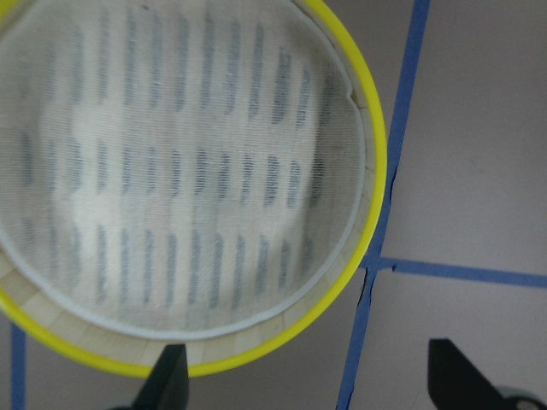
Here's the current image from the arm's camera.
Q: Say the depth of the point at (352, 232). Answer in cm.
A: about 25 cm
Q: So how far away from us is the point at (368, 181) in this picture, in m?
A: about 0.25 m
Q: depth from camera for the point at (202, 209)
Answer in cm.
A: about 25 cm
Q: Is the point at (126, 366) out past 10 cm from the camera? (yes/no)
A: yes
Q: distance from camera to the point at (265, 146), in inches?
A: about 10 in
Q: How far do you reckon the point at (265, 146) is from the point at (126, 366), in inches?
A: about 6 in
